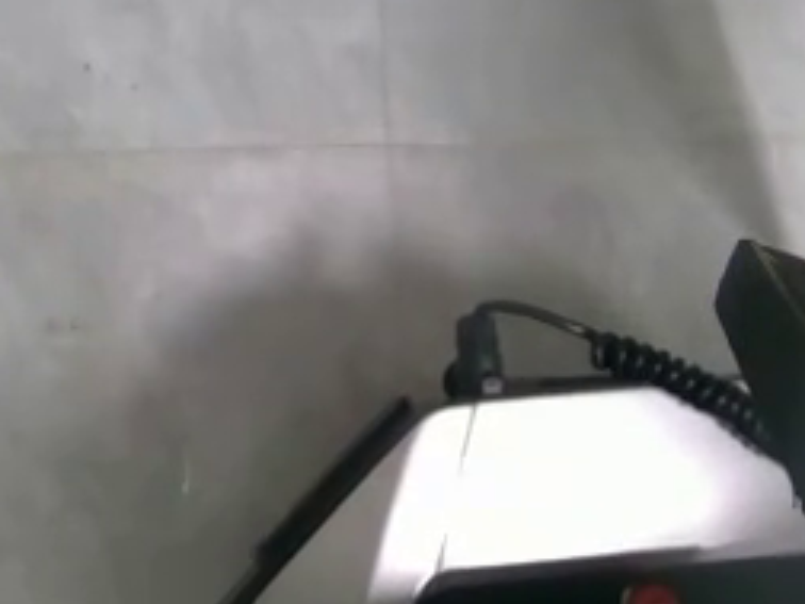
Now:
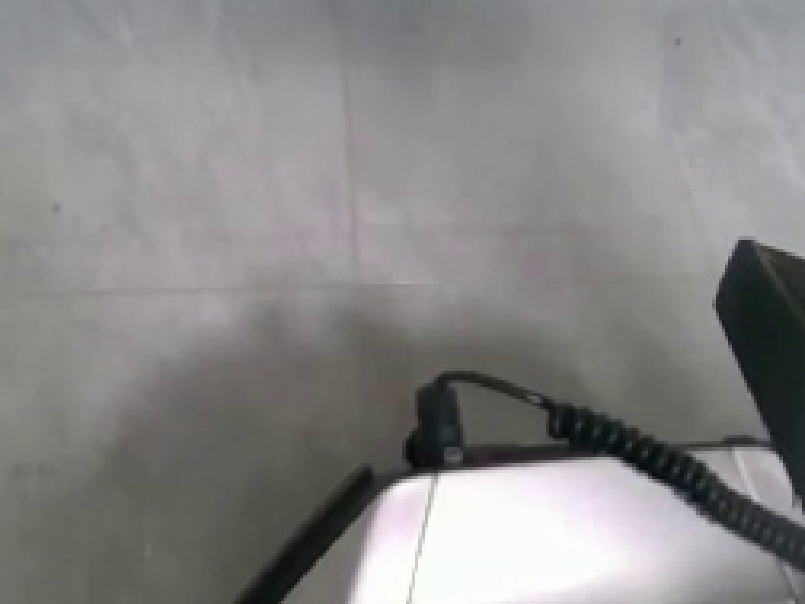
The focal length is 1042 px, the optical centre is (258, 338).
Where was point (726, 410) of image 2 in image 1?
hidden
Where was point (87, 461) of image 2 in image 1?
[121, 319]
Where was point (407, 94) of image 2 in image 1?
out of view
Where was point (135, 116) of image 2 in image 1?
out of view
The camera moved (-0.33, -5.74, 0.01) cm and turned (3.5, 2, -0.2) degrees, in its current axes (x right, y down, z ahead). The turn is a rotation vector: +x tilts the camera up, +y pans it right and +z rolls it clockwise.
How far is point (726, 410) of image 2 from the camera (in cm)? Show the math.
Same point in image 1: hidden, so can't triangulate
Estimated depth ≈ 82.7 cm
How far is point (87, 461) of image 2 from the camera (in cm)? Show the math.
Same point in image 1: (121, 319)
Lens distortion: small
Without the rotation = (121, 319) rotated by (-3.5, -2, 0.2) degrees = (84, 382)
Disparity in y = 382 - 461 = -79 px
Pixels from centre = 382 - 338 = 44 px
Depth = (focal length * move down - pixels from centre * move ahead) / disparity = (1042 * (-5.74) - 44 * 0.01) / (-79) = (-5981.08 - 0.44) / (-79) = -5981.52 / (-79) = 75.7 cm
